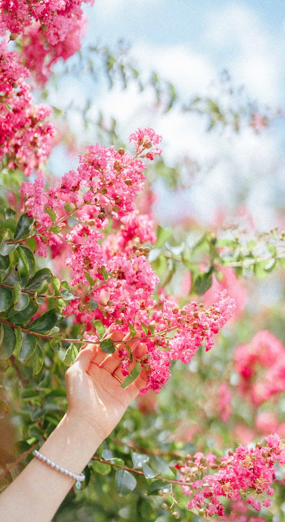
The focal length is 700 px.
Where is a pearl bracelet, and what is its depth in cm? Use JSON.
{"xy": [60, 469], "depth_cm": 71.1}
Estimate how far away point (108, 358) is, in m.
0.763
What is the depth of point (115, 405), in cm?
76.1
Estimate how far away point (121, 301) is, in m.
0.705
